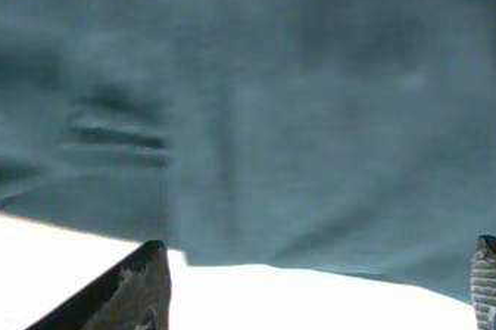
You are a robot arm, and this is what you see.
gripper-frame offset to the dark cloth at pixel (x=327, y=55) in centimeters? 0.3 cm to the right, 2.0 cm up and 7.9 cm forward to reach the dark cloth.
